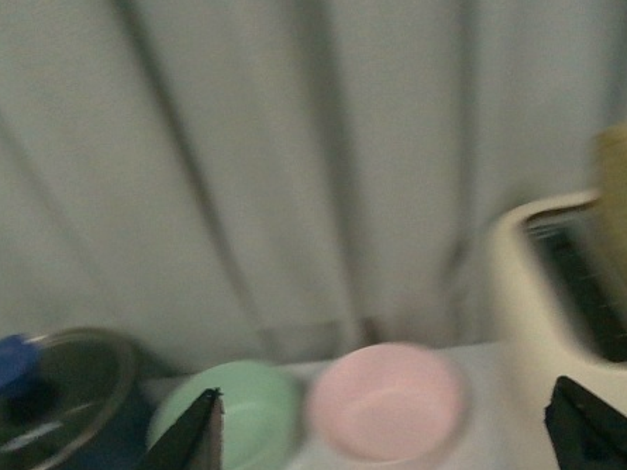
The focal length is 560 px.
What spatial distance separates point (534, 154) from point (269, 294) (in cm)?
23.5

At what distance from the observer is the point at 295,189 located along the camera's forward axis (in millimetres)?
397

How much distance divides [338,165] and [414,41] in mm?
100

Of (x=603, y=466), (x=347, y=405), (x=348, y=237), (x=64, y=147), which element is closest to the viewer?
(x=603, y=466)

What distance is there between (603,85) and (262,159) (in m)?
0.227

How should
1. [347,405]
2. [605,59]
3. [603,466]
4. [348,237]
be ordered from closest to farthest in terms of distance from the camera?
[603,466]
[605,59]
[348,237]
[347,405]

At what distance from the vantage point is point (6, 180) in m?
0.419

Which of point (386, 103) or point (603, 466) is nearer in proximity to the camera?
point (603, 466)

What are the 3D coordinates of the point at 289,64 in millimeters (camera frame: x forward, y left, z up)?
(345, 14, 103)

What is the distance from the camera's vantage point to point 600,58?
34.9 centimetres

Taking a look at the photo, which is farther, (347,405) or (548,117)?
(347,405)

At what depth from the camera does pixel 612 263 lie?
32.8 centimetres

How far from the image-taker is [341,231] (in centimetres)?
42.0

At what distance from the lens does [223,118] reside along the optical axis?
1.271 ft

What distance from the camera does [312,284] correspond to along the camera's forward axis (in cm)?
46.6

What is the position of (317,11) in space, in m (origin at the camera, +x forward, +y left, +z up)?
(0.343, -0.003, 0.133)

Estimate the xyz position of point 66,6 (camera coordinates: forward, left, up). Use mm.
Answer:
(332, 143, 133)

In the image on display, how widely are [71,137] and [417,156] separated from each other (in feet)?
0.755

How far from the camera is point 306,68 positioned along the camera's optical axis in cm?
35.3

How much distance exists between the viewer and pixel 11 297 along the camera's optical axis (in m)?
0.493

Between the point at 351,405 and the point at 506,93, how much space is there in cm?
27.3

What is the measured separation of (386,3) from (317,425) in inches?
11.57

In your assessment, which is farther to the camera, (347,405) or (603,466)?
(347,405)
